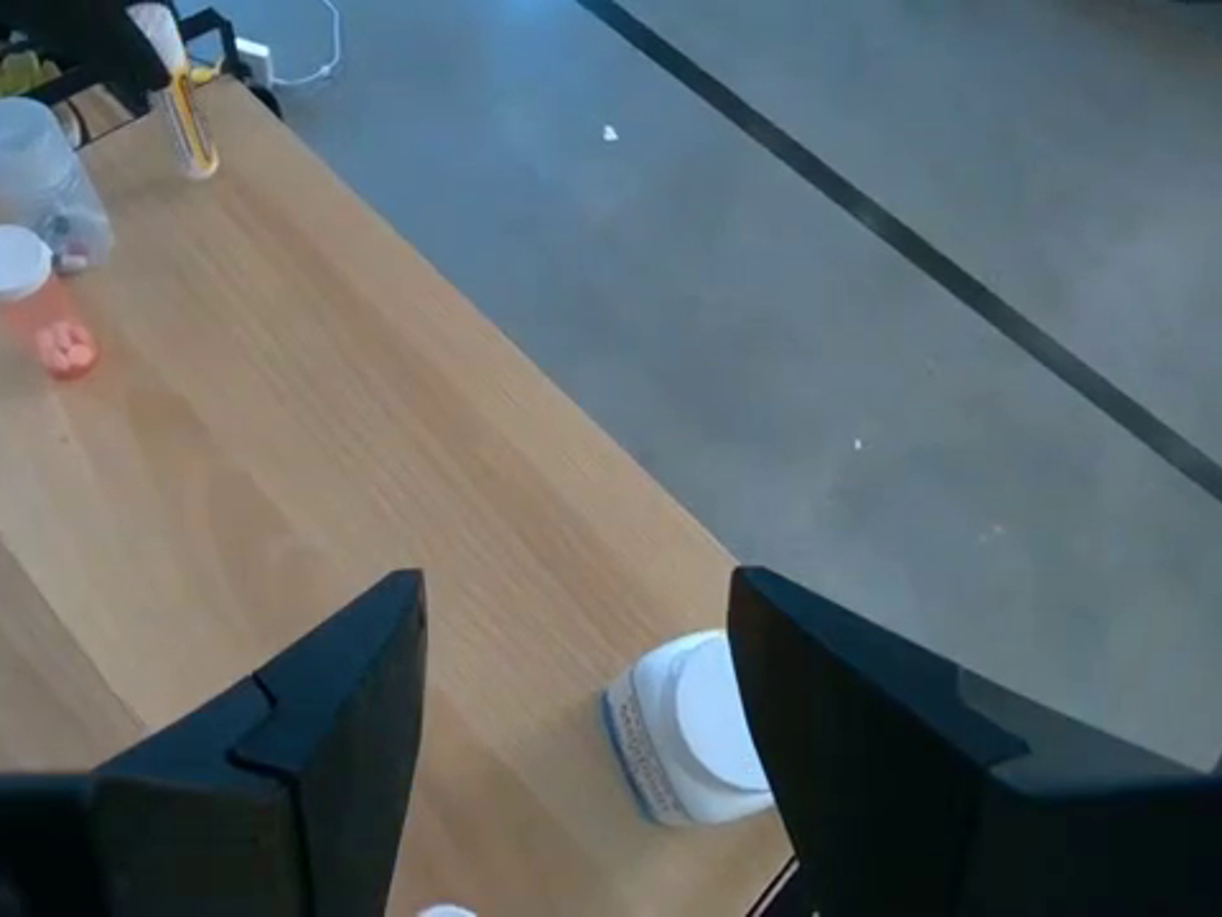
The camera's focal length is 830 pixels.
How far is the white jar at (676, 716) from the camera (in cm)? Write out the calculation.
True size: about 4.9 cm
Opposite edges: (657, 650), (708, 824)
Apparent size = sqrt((708 - 657)^2 + (824 - 650)^2) = 181 px
Depth = focal length * true size / apparent size = 830 * 4.9 / 181 = 22.5 cm
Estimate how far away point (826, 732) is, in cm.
8.0
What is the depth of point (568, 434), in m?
0.33
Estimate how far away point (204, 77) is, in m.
0.38
